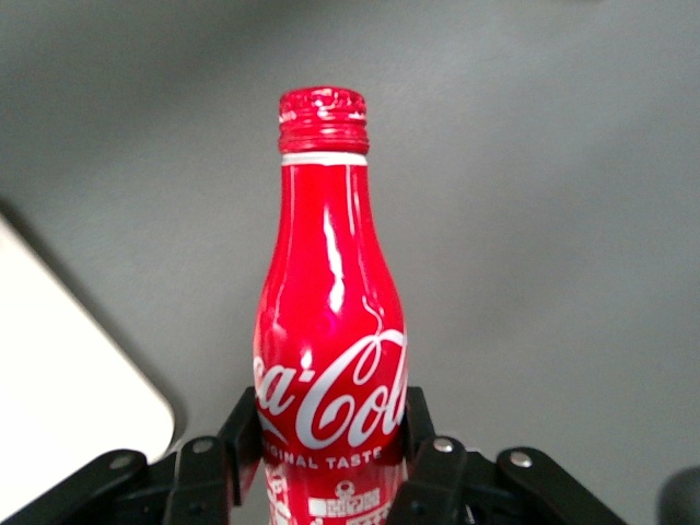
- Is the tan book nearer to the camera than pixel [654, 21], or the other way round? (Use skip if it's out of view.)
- skip
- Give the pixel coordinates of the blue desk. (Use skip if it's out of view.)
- skip
- Do you see a bottle anywhere? True or false?
- True
- So how far away from us is pixel [609, 131] in this picture in inches? Roughly is fine.
- About 14in
- Out of pixel [452, 381] and pixel [236, 458], which one is the farther away?
- Pixel [452, 381]
